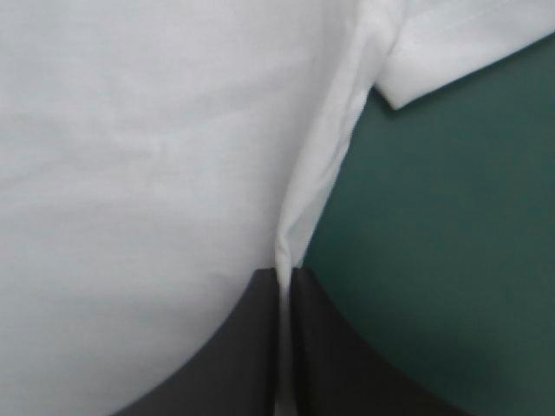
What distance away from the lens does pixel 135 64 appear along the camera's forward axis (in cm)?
14.1

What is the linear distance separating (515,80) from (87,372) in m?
0.155

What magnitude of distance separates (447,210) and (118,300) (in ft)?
0.334

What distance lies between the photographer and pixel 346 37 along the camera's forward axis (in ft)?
0.444

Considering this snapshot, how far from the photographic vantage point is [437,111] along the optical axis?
133mm

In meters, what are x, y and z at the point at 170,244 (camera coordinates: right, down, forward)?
(-0.032, 0.017, 0.130)

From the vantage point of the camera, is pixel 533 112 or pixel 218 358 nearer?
pixel 218 358

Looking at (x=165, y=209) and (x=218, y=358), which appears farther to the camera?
(x=165, y=209)

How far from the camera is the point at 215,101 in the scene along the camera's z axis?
13.7 cm

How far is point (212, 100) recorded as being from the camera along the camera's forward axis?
0.450 ft

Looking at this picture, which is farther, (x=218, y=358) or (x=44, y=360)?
(x=44, y=360)

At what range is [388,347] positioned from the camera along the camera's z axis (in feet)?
0.407

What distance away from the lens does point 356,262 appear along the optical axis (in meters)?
0.128

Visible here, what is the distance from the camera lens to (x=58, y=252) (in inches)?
5.20

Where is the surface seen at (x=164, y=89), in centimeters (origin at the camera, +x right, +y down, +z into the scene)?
(-3.6, -3.2, 13.8)

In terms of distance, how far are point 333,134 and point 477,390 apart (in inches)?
3.28

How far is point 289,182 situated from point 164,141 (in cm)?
4.2

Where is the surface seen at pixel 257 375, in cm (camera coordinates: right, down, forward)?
(-0.3, 3.1, 7.1)

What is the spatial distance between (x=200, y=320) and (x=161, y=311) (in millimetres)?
12

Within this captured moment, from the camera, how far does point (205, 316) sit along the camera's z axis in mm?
126

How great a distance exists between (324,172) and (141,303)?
6.7 centimetres
